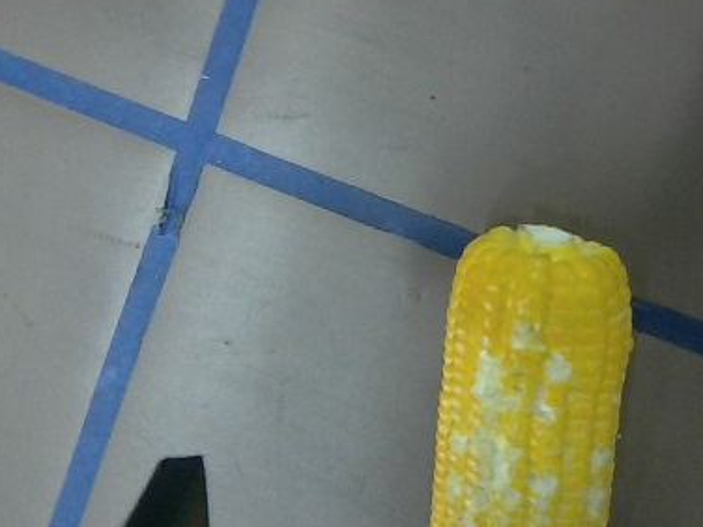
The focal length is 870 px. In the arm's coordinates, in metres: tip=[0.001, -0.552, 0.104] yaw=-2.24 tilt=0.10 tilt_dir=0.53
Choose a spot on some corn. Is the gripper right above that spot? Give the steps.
Corn: pixel (539, 335)
Going straight down, the gripper lands at: (472, 356)
Offset right in the image ≈ 0.017 m
Offset up in the image ≈ 0.007 m
Image right, in the arm's axes = (cos(yaw), sin(yaw)) = (cos(-2.24), sin(-2.24)) = (-0.620, -0.784)
Image up, in the arm's axes = (-sin(yaw), cos(yaw)) = (0.784, -0.620)
Move = offset right * image right + offset up * image up = 0.017 * (-0.620, -0.784) + 0.007 * (0.784, -0.620) = (-0.005, -0.018) m
Goal = tip + move = (0.001, -0.552) + (-0.005, -0.018) = (-0.004, -0.570) m
Distance to move = sqrt((-0.005)^2 + (-0.018)^2) = 0.019 m
Lined up (within 0.02 m)? 0.019 < 0.02, so yes
